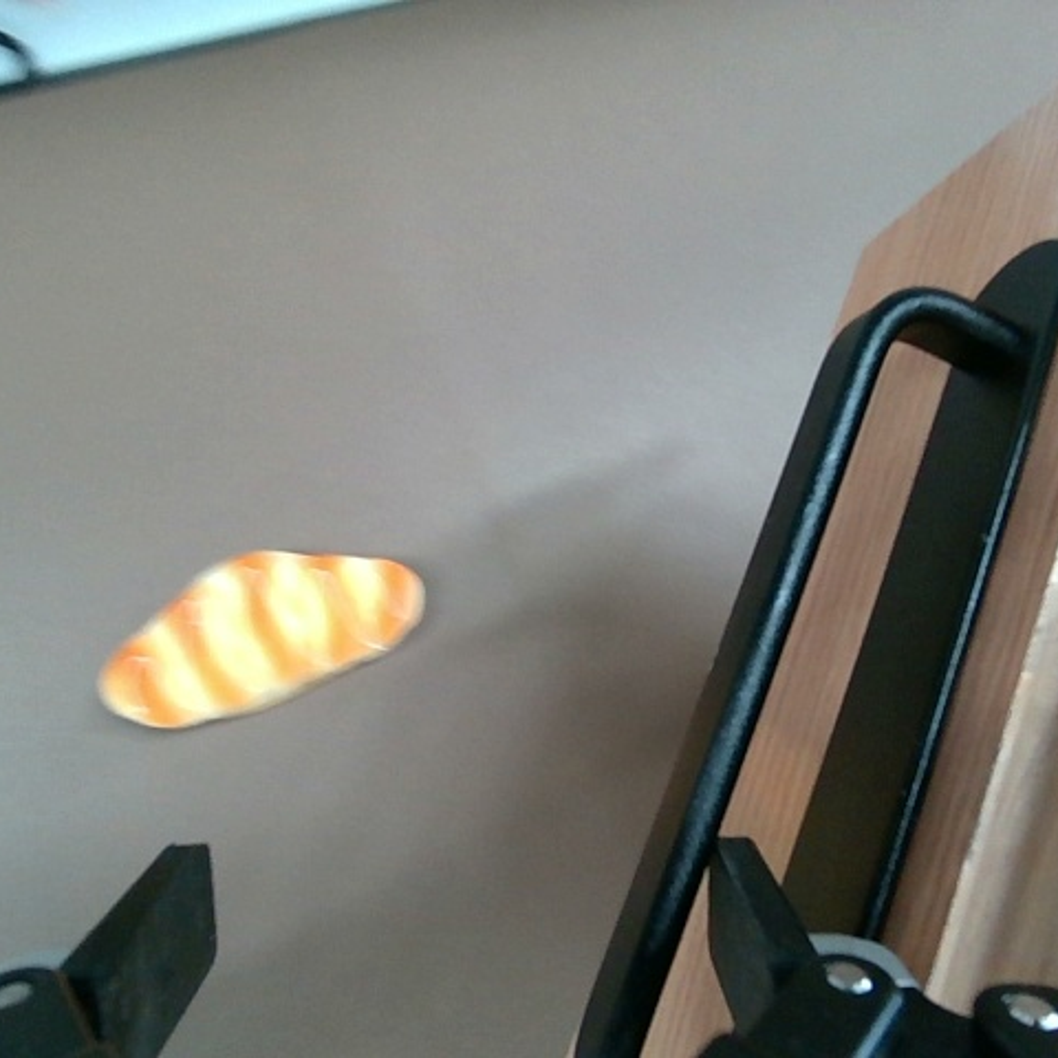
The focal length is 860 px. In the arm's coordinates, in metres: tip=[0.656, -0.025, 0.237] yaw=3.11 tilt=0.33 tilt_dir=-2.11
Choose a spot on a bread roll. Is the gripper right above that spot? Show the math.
Bread roll: pixel (263, 640)
Going straight down, the gripper lands at: (403, 717)
Error right in the image ≈ -0.061 m
Error up in the image ≈ 0.036 m
Image right, in the arm's axes = (cos(yaw), sin(yaw)) = (cos(3.11), sin(3.11)) = (-1.000, 0.032)
Image up, in the arm's axes = (-sin(yaw), cos(yaw)) = (-0.032, -1.000)
Move = error right * image right + error up * image up = -0.061 * (-1.000, 0.032) + 0.036 * (-0.032, -1.000) = (0.060, -0.038) m
Goal = tip + move = (0.656, -0.025) + (0.060, -0.038) = (0.716, -0.063) m
Distance to move = sqrt(0.060^2 + (-0.038)^2) = 0.071 m
Lined up (within 0.02 m)? 0.071 >= 0.02, so no
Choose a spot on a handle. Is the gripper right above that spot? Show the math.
Handle: pixel (776, 640)
Going straight down, the gripper lands at: (403, 717)
Error right in the image ≈ 0.053 m
Error up in the image ≈ 0.033 m
Image right, in the arm's axes = (cos(yaw), sin(yaw)) = (cos(3.11), sin(3.11)) = (-1.000, 0.032)
Image up, in the arm's axes = (-sin(yaw), cos(yaw)) = (-0.032, -1.000)
Move = error right * image right + error up * image up = 0.053 * (-1.000, 0.032) + 0.033 * (-0.032, -1.000) = (-0.054, -0.031) m
Goal = tip + move = (0.656, -0.025) + (-0.054, -0.031) = (0.602, -0.056) m
Distance to move = sqrt((-0.054)^2 + (-0.031)^2) = 0.062 m
Lined up (within 0.02 m)? 0.062 >= 0.02, so no
